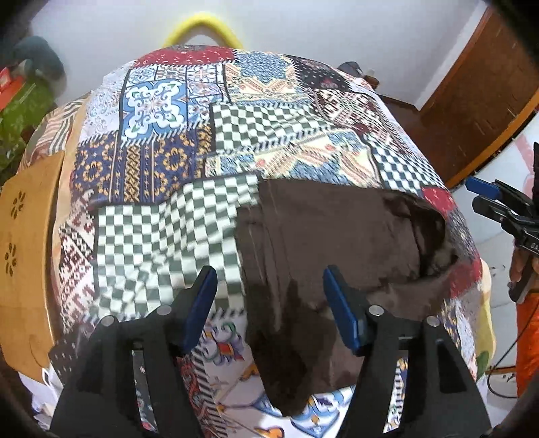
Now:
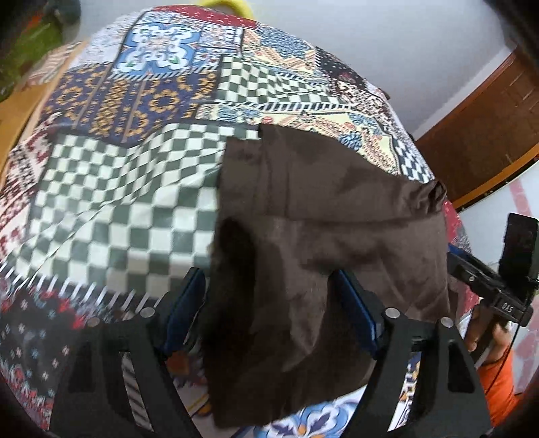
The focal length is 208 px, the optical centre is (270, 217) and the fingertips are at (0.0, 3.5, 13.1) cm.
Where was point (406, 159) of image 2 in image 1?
[385, 164]
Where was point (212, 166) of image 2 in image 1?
[227, 221]
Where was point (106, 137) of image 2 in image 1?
[139, 202]
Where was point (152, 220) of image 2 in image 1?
[196, 267]
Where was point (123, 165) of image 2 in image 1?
[159, 221]
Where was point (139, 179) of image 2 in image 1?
[176, 233]
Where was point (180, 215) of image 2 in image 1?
[213, 259]
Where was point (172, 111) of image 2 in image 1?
[184, 167]
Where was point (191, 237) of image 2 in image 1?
[223, 272]
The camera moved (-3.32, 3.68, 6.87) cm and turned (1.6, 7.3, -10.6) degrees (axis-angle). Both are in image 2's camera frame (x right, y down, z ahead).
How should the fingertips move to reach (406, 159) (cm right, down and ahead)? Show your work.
Match in image 1: (385, 164)
Lens distortion: too large to triangulate
Depth by eye ~ 23.1 cm
Right of the camera ~ 18.6 cm
Down from the camera ~ -7.9 cm
From the fingertips = (right, down, depth) - fingertips = (18.6, -7.9, 23.1) - (0.0, 3.5, 13.1) = (18.6, -11.4, 10.0) cm
Between the fingers? no
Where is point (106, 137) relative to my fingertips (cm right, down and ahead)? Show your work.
Match in image 1: (139, 202)
Lens distortion: too large to triangulate
Depth by eye ~ 17.0 cm
Right of the camera ~ -18.7 cm
Down from the camera ~ -9.1 cm
From the fingertips = (right, down, depth) - fingertips = (-18.7, -9.1, 17.0) - (0.0, 3.5, 13.1) = (-18.7, -12.6, 3.9) cm
Between the fingers? no
